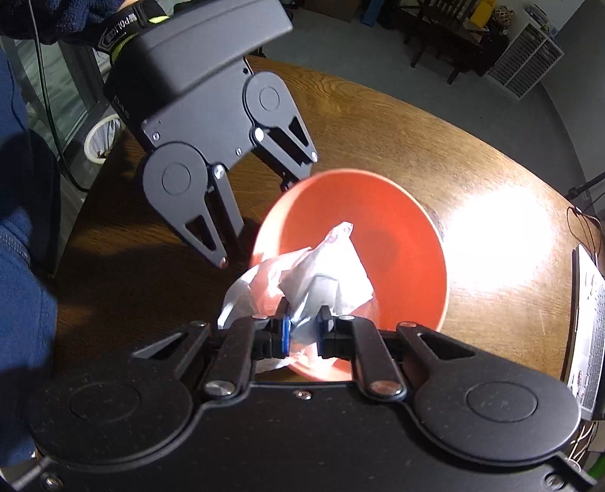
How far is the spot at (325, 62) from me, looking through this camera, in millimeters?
1484 millimeters
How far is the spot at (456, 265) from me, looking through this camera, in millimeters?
292 millimeters
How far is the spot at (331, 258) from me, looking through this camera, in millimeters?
127 millimeters
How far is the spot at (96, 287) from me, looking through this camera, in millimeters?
208 millimeters
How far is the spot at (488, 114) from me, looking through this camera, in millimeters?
1706 millimeters
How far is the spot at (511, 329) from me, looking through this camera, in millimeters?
280 millimeters
